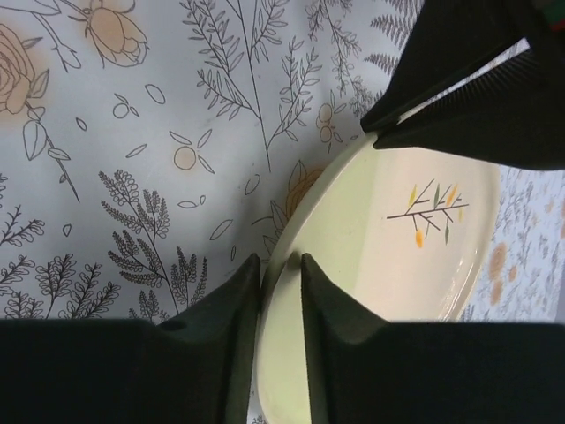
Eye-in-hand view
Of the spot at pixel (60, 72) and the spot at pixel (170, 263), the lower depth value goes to the spot at pixel (60, 72).
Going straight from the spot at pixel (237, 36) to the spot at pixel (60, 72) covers 2.6 in.
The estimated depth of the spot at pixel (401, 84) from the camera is 4.3 in.
